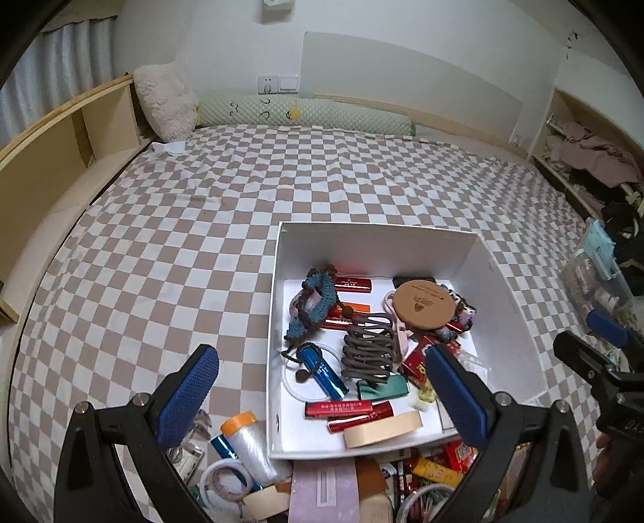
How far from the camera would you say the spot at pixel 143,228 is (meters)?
0.416 m
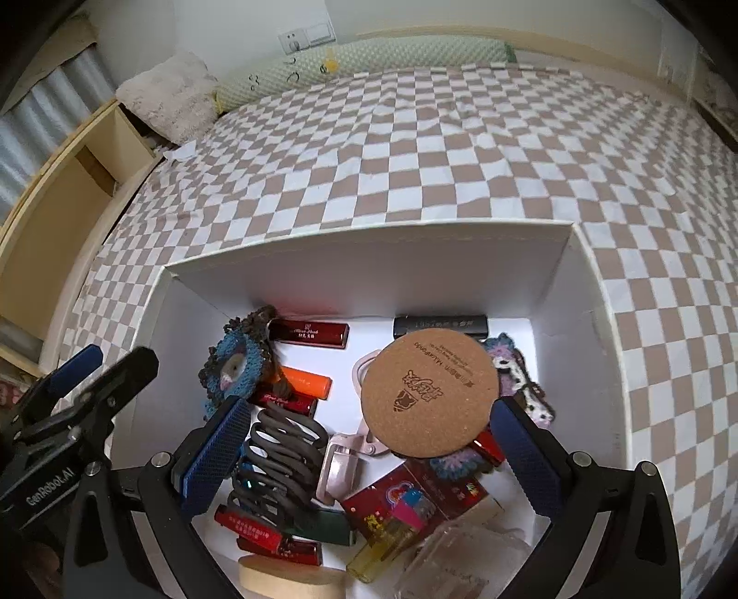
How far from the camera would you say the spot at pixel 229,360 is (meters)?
0.228 m
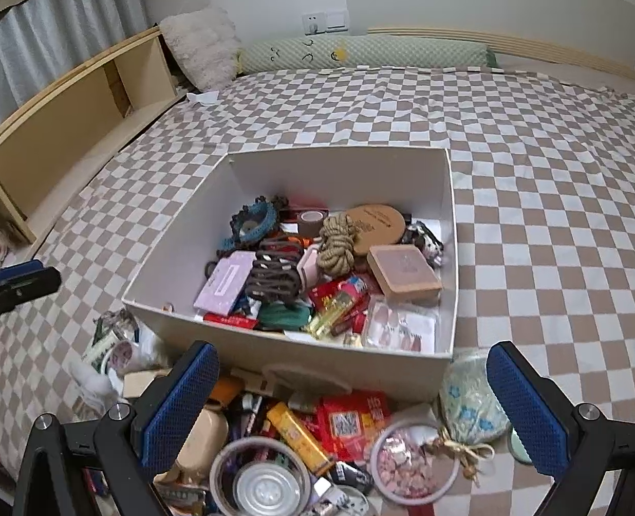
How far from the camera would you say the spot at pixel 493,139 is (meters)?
0.524 m
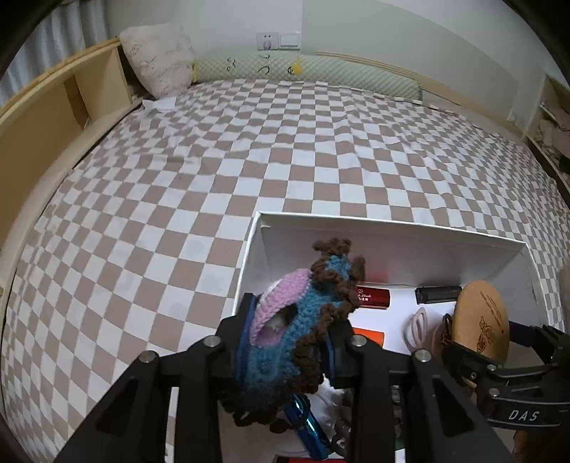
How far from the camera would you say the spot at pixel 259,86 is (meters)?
0.572 m
